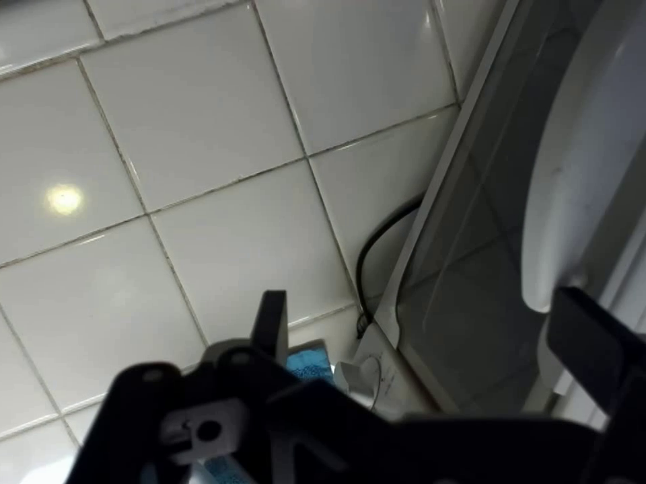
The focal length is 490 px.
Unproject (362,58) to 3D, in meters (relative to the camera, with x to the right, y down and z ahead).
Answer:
(0.026, -0.122, 0.328)

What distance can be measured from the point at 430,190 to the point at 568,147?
18.0 cm

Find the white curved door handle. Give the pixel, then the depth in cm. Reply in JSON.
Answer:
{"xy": [593, 154], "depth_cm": 15.6}

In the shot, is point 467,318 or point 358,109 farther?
point 358,109

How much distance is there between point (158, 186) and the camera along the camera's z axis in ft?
1.071

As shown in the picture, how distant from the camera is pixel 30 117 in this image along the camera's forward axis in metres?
0.307

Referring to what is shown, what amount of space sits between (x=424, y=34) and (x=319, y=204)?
0.437 feet

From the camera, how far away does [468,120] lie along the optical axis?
0.315m

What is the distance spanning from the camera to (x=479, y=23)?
0.334m

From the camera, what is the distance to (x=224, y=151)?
1.076 feet

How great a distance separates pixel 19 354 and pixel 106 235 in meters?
0.102

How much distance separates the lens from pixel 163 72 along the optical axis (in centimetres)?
31.2

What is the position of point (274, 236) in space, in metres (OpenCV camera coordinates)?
(-0.034, -0.003, 0.345)

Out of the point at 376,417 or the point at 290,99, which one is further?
the point at 290,99

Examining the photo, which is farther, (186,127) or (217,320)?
(217,320)

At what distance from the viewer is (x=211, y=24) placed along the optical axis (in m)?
0.310

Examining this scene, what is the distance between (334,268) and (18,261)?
0.688 feet

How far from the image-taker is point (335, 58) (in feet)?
1.068
